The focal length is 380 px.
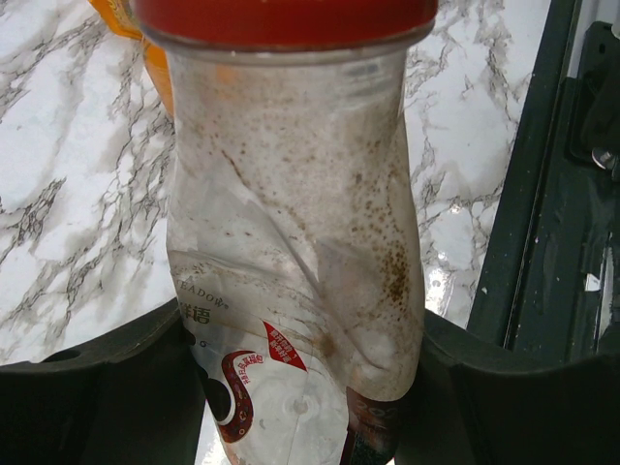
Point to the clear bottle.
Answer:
(291, 242)

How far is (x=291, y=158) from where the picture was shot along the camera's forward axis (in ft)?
0.20

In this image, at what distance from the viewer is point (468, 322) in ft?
1.00

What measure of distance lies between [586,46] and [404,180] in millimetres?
492

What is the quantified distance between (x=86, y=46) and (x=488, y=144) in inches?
17.22

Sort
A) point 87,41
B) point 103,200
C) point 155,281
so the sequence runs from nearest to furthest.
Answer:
point 155,281 → point 103,200 → point 87,41

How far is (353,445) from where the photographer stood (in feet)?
0.31

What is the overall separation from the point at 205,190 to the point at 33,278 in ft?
1.05

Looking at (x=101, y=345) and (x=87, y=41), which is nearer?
(x=101, y=345)

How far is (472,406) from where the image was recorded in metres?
0.06

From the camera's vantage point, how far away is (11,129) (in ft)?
1.20

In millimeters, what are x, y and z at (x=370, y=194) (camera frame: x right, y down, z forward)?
(10, -7, 66)

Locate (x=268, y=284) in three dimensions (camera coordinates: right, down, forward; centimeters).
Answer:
(-0.9, 1.0, 8.0)

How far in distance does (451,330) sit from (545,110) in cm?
39.8

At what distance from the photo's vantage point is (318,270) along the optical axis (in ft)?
0.23

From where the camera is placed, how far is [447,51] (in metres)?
0.42

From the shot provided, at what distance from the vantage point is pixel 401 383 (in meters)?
0.08

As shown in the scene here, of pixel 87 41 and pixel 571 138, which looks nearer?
pixel 571 138
